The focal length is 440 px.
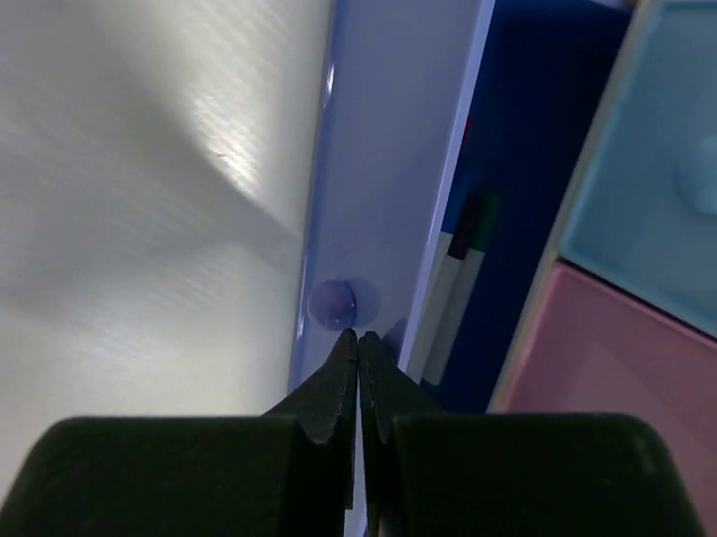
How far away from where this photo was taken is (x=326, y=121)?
0.16 m

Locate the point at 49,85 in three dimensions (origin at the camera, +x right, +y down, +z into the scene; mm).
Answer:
(-91, -54, 125)

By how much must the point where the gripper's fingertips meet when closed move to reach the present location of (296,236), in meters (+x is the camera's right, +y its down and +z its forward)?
(-0.027, -0.038, 0.039)

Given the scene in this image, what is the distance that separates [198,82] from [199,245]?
0.06 meters

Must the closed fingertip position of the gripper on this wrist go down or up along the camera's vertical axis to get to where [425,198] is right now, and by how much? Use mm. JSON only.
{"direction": "up", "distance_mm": 43}

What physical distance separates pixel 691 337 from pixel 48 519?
0.13m

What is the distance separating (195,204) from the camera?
6.34 inches

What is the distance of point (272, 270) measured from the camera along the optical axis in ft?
0.62

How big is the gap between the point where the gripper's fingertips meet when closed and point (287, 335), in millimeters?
71

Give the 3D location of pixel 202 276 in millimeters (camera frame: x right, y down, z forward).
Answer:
(-66, 1, 175)

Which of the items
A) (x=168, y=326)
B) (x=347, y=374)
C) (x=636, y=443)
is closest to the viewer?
(x=636, y=443)

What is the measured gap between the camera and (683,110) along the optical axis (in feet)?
0.35

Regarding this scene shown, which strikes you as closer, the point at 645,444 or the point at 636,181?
the point at 645,444

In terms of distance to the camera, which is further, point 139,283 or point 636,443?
point 139,283

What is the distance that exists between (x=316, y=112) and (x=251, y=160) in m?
0.03

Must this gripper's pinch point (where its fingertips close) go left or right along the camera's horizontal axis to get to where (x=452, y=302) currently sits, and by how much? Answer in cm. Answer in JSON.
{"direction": "right", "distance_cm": 4.4}

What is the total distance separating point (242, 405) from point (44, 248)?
0.369ft

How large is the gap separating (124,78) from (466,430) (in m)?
0.15

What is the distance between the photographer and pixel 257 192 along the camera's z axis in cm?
17.1

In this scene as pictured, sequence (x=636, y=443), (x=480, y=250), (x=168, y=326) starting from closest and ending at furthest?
(x=636, y=443) → (x=168, y=326) → (x=480, y=250)

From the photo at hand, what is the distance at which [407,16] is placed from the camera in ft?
0.40

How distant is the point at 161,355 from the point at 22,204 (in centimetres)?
7.6

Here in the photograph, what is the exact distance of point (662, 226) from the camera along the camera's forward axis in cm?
11.4

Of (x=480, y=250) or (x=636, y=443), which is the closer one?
(x=636, y=443)

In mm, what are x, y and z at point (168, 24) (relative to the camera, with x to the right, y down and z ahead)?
(-60, -76, 132)

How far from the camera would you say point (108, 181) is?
5.65 inches

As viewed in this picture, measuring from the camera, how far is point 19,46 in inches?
4.67
